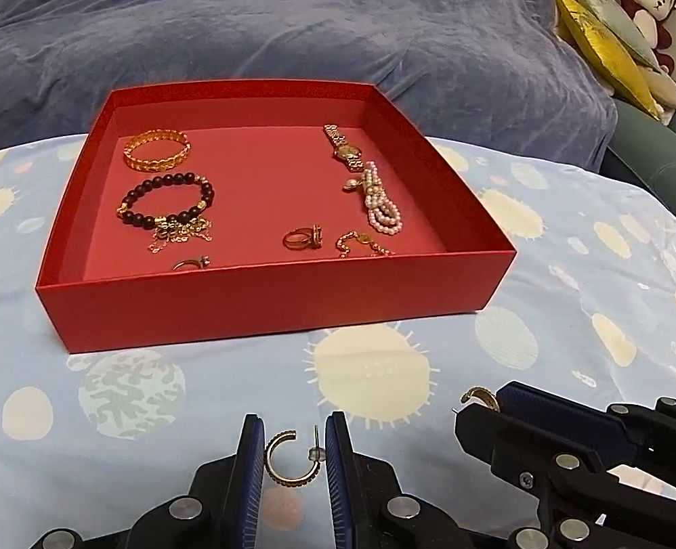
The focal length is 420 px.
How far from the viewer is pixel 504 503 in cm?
16.8

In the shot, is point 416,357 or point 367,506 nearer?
point 367,506

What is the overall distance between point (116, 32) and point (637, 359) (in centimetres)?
89.5

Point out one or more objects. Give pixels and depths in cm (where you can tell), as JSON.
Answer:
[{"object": "gold watch", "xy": [341, 145], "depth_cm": 35.6}, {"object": "gold hoop earring", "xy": [288, 461]}, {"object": "blue-grey throw", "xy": [227, 6], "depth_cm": 75.5}, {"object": "gold bangle", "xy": [154, 151]}, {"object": "open red box", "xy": [268, 303], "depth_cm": 19.2}, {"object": "pearl bracelet", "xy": [380, 204]}]

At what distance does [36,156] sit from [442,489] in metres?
0.40

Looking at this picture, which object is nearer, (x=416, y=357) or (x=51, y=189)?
(x=416, y=357)

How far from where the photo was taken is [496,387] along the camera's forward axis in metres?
0.22

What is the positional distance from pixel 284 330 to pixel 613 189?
51.7cm

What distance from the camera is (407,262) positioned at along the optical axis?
0.648 feet

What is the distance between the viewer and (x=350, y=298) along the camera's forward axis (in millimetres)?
207

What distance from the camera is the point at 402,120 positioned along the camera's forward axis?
32.7cm

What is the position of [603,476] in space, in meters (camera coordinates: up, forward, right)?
(-0.048, 0.081, 0.069)

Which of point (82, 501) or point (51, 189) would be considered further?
point (51, 189)

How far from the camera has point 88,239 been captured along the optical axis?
230 millimetres

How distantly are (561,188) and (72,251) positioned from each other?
0.47 meters

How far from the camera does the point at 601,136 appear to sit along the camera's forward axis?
3.217ft

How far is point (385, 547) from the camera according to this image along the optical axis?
68mm

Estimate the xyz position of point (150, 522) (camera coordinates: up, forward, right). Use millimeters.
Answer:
(-47, 64, -35)
